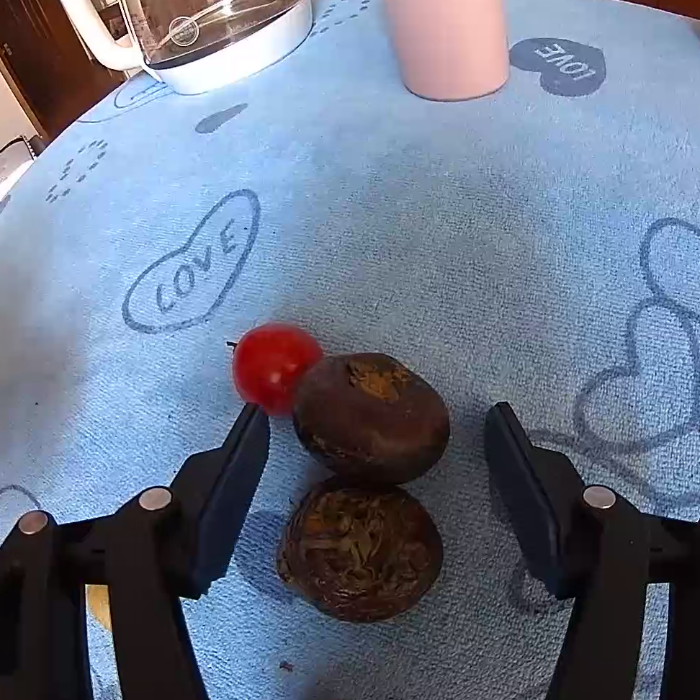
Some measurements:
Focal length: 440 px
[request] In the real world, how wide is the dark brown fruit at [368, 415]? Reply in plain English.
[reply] 4.0 centimeters, roughly.
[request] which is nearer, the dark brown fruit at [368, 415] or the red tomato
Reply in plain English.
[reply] That would be the dark brown fruit.
